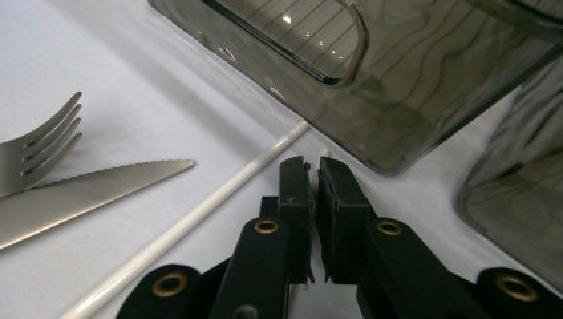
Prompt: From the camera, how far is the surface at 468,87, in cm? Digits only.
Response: 6.5

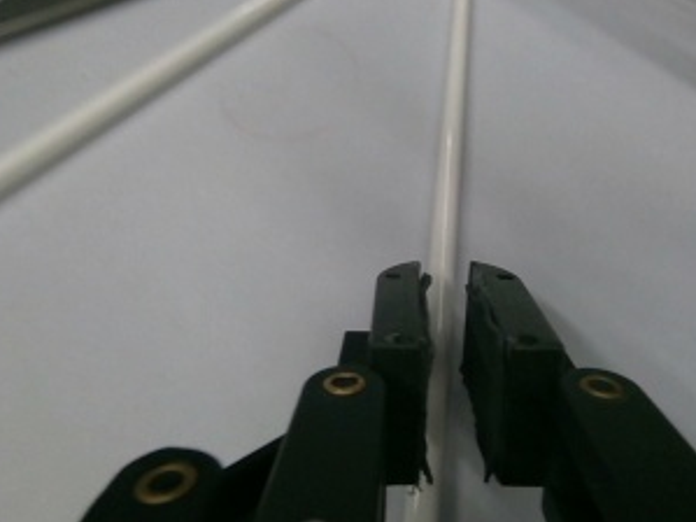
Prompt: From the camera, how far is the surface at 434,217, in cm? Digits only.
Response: 12.3

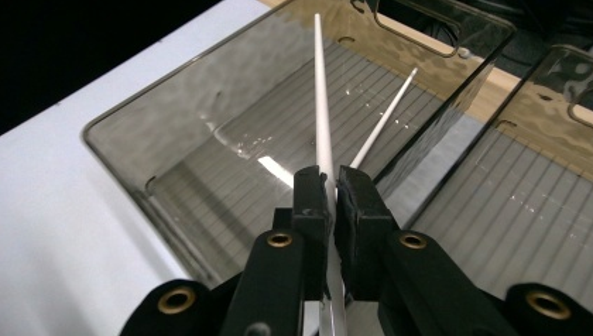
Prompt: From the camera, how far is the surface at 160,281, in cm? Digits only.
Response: 21.6

